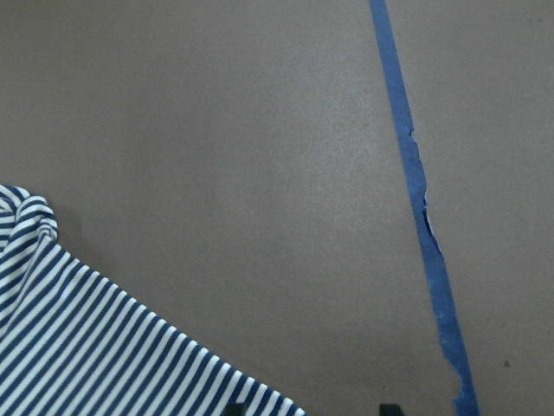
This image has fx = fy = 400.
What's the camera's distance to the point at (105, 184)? 22.2 centimeters
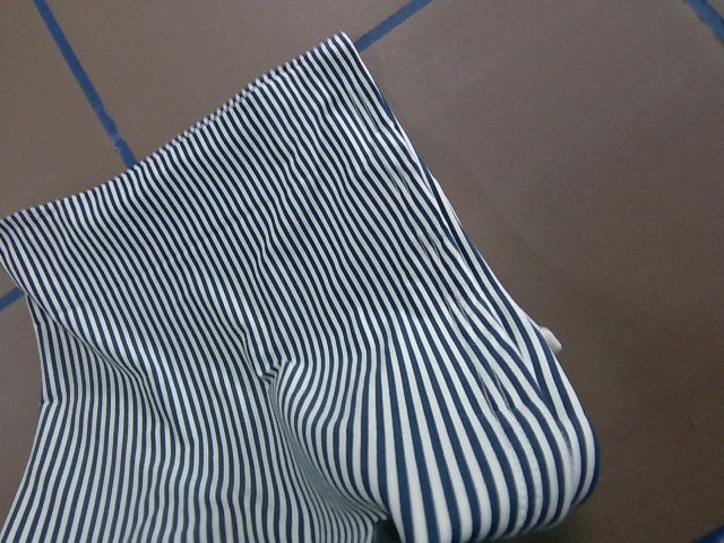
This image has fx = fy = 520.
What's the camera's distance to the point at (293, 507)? 31.2 centimeters
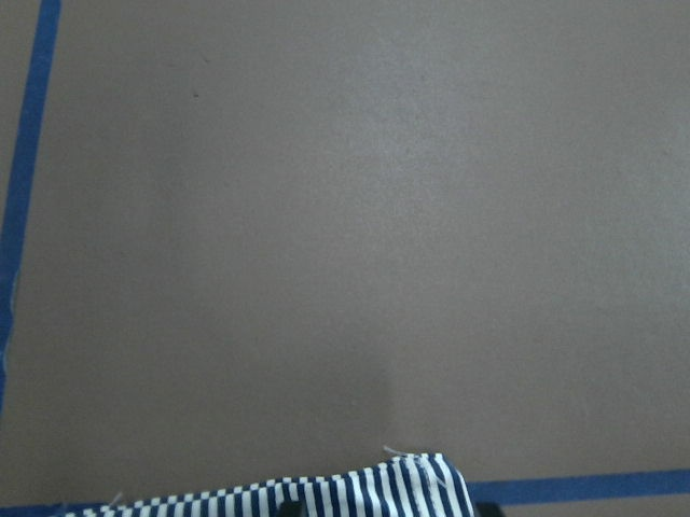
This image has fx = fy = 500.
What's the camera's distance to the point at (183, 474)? 19.7 centimeters
